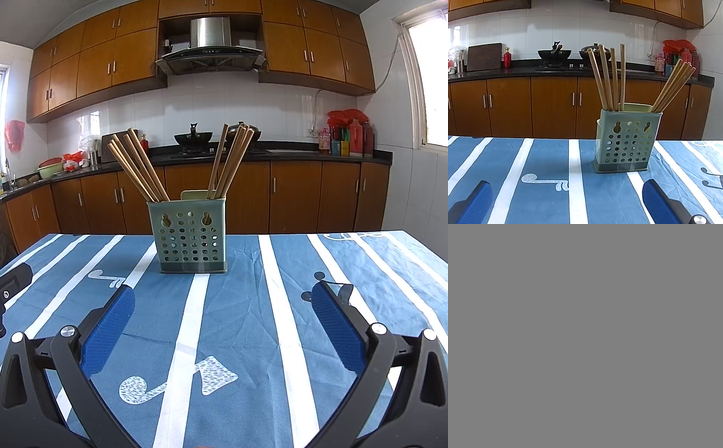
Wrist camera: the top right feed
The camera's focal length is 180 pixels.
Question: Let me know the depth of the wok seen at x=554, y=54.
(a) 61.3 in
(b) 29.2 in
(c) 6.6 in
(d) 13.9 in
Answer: a

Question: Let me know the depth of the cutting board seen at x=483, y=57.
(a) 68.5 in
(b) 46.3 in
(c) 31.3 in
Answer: a

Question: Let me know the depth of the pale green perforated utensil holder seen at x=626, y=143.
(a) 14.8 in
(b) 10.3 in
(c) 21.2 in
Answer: a

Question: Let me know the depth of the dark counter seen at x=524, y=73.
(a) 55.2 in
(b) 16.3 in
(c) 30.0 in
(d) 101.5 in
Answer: a

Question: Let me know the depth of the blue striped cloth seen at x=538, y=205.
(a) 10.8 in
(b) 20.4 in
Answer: a

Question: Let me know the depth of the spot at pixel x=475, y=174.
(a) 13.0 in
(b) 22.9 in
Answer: a

